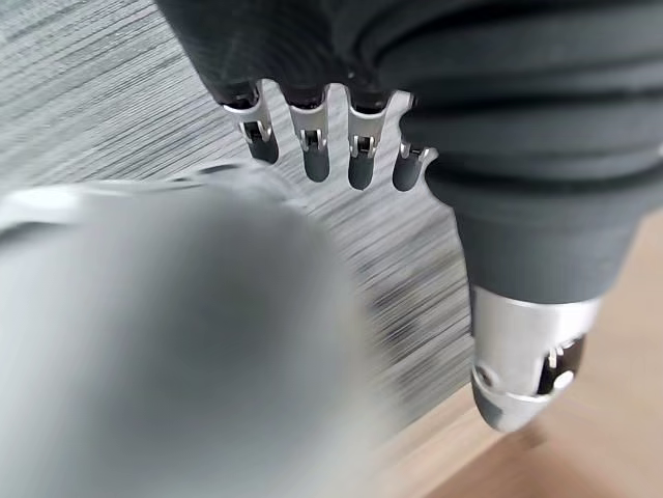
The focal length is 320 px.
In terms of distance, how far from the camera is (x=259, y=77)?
8.4cm

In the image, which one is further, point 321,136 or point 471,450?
point 471,450

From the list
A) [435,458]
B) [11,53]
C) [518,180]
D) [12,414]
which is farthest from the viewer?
[435,458]

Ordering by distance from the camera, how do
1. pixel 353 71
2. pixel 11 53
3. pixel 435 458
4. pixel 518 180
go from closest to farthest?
1. pixel 518 180
2. pixel 353 71
3. pixel 11 53
4. pixel 435 458

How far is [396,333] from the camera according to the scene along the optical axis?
27.08 inches

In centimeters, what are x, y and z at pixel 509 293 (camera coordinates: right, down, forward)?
(3.3, 0.5, 6.3)

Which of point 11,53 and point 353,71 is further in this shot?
point 11,53

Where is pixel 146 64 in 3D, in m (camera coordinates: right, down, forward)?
(-0.318, -0.336, 0.539)

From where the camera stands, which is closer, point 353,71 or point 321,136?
point 353,71

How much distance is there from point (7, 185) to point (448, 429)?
889 millimetres

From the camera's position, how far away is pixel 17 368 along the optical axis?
14.5cm

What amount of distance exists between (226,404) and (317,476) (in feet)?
0.20

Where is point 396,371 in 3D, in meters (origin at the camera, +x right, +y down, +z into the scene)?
(0.124, 0.225, 0.699)

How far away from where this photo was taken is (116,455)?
5.01 inches

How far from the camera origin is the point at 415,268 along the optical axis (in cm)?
68.0

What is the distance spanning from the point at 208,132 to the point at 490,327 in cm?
61.7

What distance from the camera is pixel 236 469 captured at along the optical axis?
13.3 cm

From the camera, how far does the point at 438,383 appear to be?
2.384ft

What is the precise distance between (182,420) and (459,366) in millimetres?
703

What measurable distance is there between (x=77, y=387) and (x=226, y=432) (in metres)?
0.07

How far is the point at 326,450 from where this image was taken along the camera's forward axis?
109mm

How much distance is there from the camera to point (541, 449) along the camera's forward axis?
54.9 cm

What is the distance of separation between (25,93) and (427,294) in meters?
0.78
